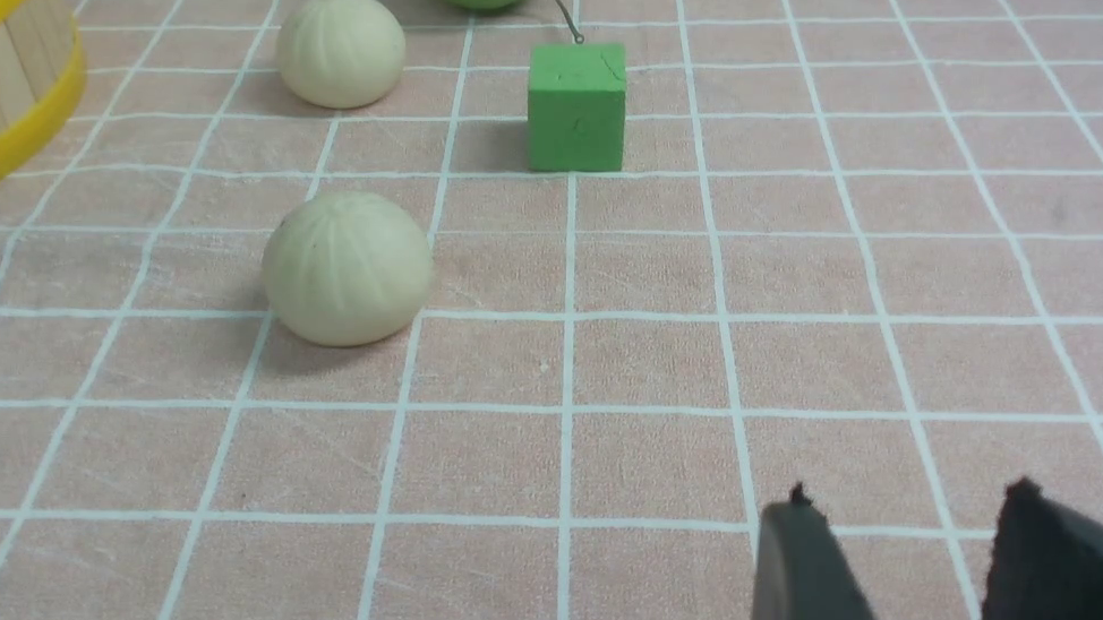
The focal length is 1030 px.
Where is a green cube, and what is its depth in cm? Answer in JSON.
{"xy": [579, 71], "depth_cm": 38.5}
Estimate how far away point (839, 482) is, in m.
0.282
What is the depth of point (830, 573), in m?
0.095
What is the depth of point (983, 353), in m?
0.315
